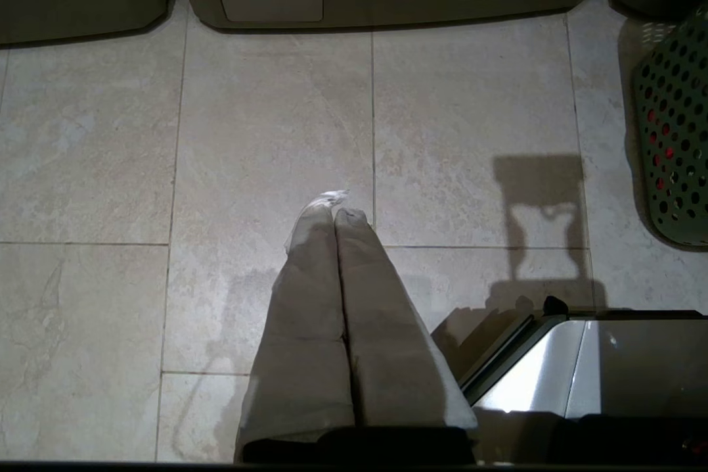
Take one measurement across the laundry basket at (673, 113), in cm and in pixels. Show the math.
Physical span ≈ 31.2 cm
Edges: (673, 29), (673, 244)
Span in the image = 244 - 29 = 215 px
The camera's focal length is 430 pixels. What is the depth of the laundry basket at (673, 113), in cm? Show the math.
Depth = focal length * physical span / span in the image = 430 * 31.2 / 215 = 62.4 cm
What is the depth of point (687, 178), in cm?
57.4
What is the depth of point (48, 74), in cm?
76.9
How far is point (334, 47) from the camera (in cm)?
75.2
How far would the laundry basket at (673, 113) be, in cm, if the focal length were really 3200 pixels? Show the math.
Depth = focal length * physical span / span in the image = 3200 * 31.2 / 215 = 464.4 cm
